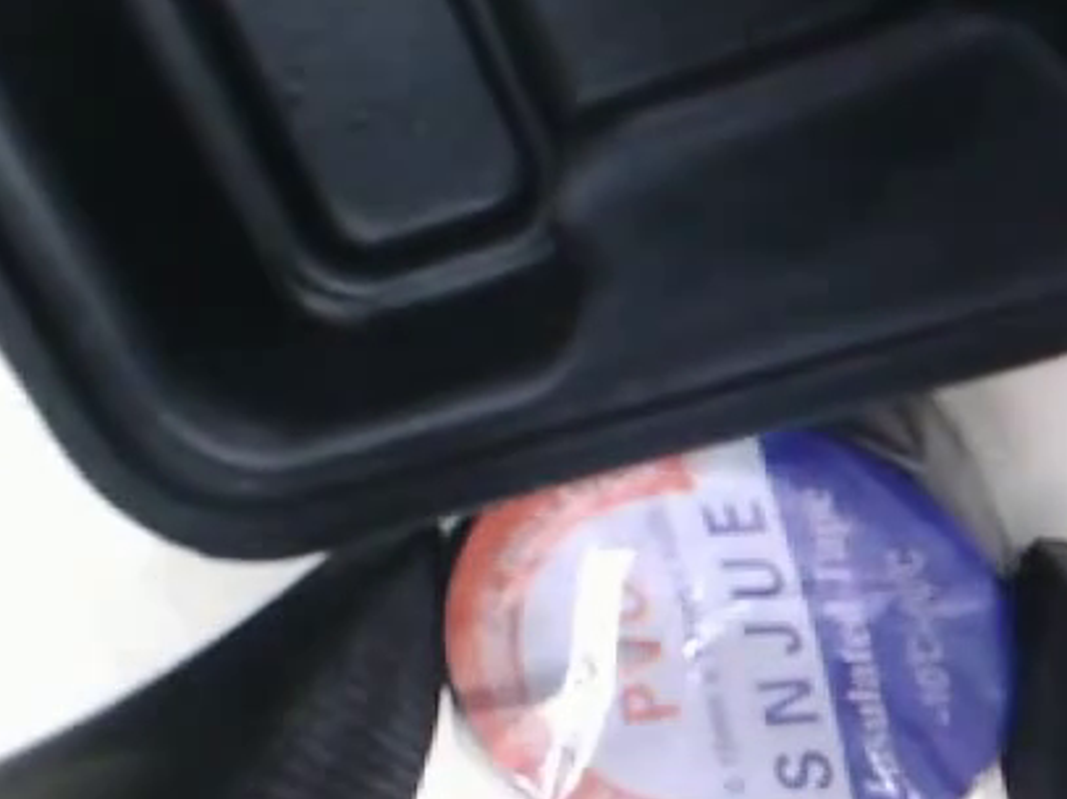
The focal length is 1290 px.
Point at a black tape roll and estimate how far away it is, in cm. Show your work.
Pixel: (730, 648)
Endpoints: (471, 731), (1000, 599)
Apparent size = sqrt((1000 - 471)^2 + (731 - 599)^2) = 545 px
Physical size ≈ 4.6 cm
Distance from the camera = focal length * physical size / apparent size = 1290 * 4.6 / 545 = 10.9 cm
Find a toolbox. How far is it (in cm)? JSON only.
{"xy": [654, 113], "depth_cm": 9.4}
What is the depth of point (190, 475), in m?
0.103
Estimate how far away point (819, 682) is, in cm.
10.7
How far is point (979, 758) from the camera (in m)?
0.108
